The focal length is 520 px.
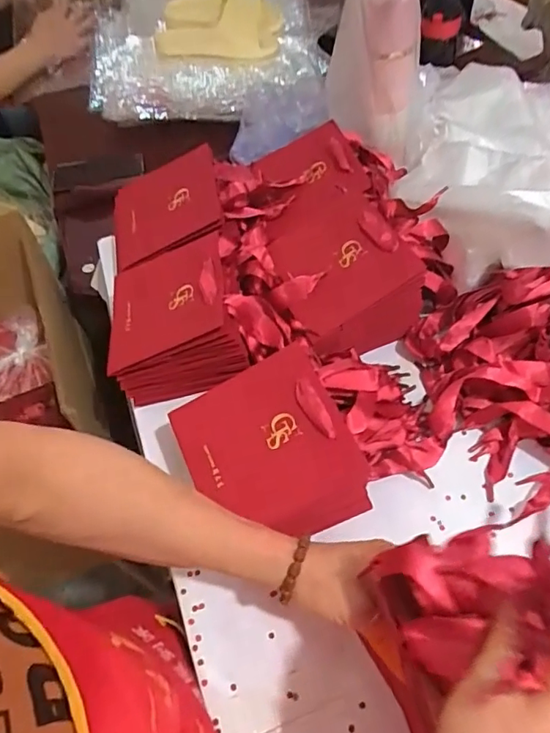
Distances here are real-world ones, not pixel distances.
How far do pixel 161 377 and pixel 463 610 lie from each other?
38.2 cm

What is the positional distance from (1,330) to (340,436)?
680 millimetres

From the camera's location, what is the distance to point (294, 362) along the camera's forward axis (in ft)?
1.554

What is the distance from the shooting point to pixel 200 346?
0.533m

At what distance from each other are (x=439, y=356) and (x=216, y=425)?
25.4cm

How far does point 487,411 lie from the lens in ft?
1.659

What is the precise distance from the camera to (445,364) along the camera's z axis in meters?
0.549

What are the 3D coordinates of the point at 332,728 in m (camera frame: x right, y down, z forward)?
(0.044, 0.279, 0.402)

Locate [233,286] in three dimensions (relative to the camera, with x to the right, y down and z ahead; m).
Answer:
(-0.044, -0.086, 0.567)

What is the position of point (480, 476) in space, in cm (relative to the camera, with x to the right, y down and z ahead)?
(20.2, 10.8, 50.4)

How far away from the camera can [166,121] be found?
1021 millimetres

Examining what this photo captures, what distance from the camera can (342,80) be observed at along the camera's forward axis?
64.1 centimetres

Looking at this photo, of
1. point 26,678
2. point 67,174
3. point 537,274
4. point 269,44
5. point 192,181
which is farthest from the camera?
point 269,44

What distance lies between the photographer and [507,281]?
54.2 centimetres

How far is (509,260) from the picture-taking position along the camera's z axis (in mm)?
542

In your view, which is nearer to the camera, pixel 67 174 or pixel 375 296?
pixel 375 296

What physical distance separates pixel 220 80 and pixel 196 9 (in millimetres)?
363

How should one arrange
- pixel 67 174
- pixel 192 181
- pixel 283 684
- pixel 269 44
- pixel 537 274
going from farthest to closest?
pixel 269 44
pixel 67 174
pixel 192 181
pixel 537 274
pixel 283 684

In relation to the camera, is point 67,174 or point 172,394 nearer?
point 172,394

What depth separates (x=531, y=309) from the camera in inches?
19.33

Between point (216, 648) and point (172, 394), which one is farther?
point (172, 394)

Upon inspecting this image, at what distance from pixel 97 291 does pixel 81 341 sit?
0.165m

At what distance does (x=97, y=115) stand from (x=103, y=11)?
1.367ft
